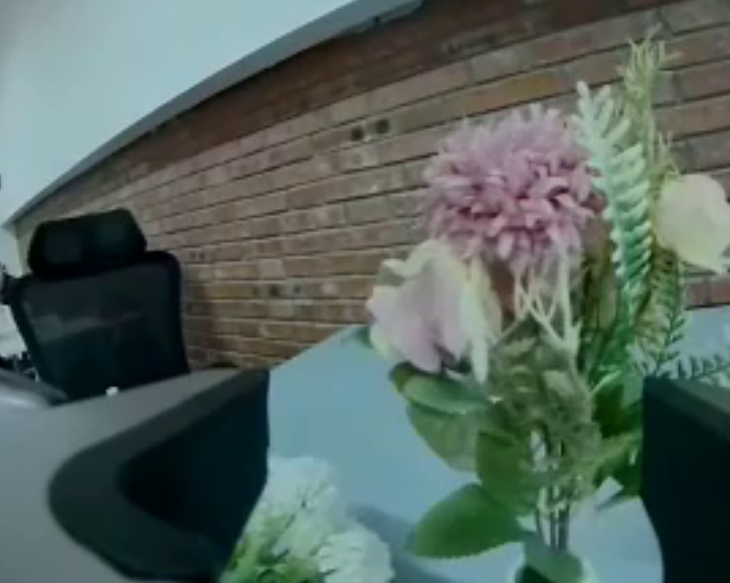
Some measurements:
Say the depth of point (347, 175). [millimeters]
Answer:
~933 millimeters
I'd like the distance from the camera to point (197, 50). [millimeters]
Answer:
~961 millimeters
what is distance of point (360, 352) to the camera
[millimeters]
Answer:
~838 millimeters
